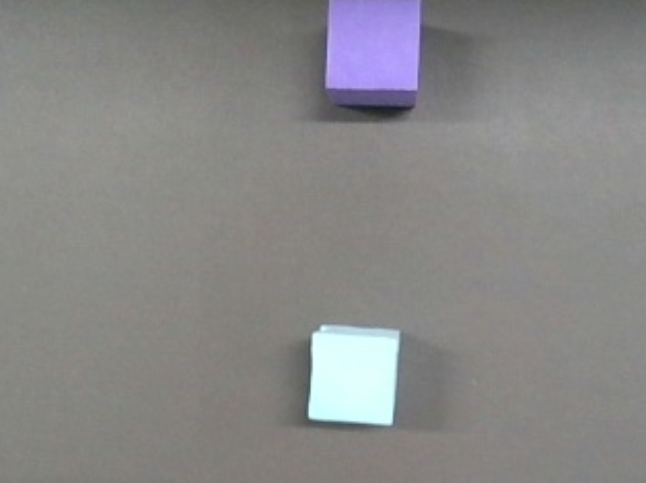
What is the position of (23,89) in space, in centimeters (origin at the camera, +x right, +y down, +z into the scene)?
(-22.9, -11.5, 63.0)

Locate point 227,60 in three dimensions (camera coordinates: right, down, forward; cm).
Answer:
(-7.1, -13.3, 61.4)

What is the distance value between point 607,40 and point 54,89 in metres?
0.412

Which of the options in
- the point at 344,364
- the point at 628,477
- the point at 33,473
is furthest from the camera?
the point at 33,473

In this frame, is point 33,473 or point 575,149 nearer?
point 575,149

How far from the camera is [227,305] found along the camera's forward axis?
0.612 metres

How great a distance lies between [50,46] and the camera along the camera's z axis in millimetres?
628

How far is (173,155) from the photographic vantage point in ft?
2.024

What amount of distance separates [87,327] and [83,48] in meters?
0.213

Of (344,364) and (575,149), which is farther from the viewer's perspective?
(575,149)

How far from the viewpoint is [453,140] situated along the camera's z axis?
59.6cm

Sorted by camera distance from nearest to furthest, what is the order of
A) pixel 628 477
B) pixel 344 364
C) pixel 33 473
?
pixel 344 364 < pixel 628 477 < pixel 33 473

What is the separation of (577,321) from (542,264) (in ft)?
0.165

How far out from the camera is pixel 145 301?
618 mm

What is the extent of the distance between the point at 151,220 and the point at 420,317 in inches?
8.59

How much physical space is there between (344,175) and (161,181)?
140 mm

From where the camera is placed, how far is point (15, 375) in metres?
0.628

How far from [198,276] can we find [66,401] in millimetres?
147

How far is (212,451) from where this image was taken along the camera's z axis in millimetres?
612

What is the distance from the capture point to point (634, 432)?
22.79 inches

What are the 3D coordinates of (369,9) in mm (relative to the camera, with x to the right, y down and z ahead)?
(31, -153, 548)

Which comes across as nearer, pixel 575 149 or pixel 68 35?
pixel 575 149

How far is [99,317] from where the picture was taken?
0.622 m
